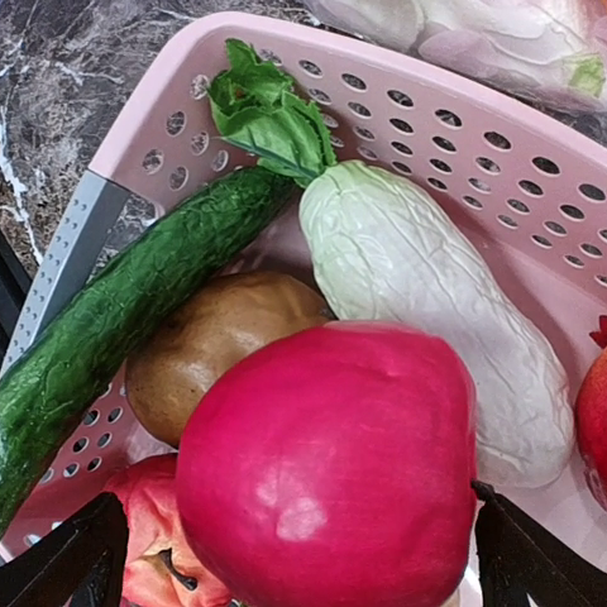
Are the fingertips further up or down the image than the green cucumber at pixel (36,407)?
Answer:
The fingertips are further down in the image.
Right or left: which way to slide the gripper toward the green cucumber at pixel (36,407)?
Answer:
That's left.
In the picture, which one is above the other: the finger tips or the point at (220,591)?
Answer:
In the picture, the finger tips are above the point at (220,591).
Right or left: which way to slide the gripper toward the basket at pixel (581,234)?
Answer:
That's right.
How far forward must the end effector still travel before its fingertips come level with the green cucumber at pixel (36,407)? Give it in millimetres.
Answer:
18mm from the fingertips.
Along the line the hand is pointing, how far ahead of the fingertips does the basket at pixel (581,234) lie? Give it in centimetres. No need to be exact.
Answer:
5cm in the pointing direction.
